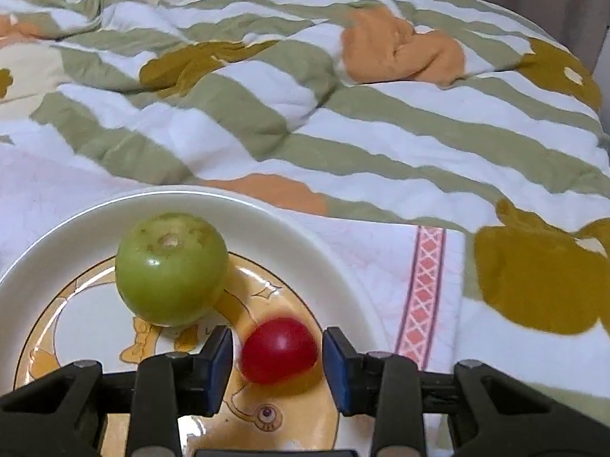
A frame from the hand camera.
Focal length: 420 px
Q: To find the small red fruit located at column 280, row 358 in the image after spotting the green apple located at column 172, row 274, should I look left or right?
A: Right
Q: If this photo were rotated a full 360 degrees, would the small red fruit located at column 280, row 358 end up to the right or left of the green apple located at column 172, row 274?
A: Right
